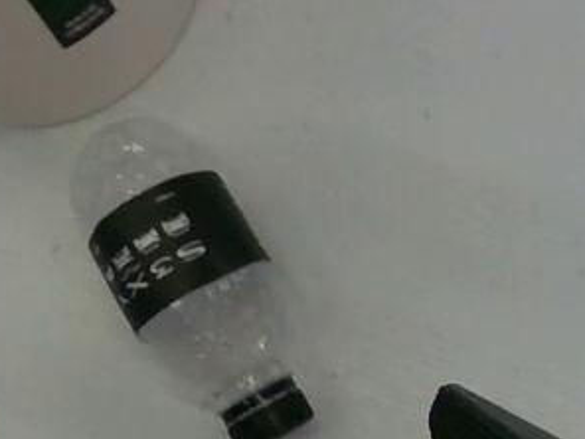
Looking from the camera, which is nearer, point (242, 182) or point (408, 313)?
point (408, 313)

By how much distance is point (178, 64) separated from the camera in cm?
37.5

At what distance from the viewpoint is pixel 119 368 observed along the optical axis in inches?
12.79

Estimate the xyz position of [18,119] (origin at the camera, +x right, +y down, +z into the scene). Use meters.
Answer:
(-0.130, -0.047, 0.362)

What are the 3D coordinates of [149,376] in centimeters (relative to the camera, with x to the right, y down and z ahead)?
(-6.1, 6.7, 32.2)

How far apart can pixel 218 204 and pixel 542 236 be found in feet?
0.44

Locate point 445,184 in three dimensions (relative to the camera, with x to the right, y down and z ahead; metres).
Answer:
(0.063, -0.014, 0.338)

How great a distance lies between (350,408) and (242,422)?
0.05 metres

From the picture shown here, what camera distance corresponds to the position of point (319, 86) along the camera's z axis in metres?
0.36

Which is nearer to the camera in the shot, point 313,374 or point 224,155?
point 313,374

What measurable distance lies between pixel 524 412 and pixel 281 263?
4.44 inches

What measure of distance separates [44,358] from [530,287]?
206mm

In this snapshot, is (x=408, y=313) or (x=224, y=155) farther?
(x=224, y=155)

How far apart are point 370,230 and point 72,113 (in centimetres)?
15.0

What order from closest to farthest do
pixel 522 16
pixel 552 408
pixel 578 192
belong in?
1. pixel 552 408
2. pixel 578 192
3. pixel 522 16

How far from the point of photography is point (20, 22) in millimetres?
295

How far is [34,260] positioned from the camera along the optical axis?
0.35m

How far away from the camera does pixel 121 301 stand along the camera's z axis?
0.938ft

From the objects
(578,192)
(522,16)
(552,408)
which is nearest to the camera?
(552,408)

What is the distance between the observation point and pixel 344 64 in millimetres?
364

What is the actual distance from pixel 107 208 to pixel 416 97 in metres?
0.14

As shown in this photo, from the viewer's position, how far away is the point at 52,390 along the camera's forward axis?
0.33 m

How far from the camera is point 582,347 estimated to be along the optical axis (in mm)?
308
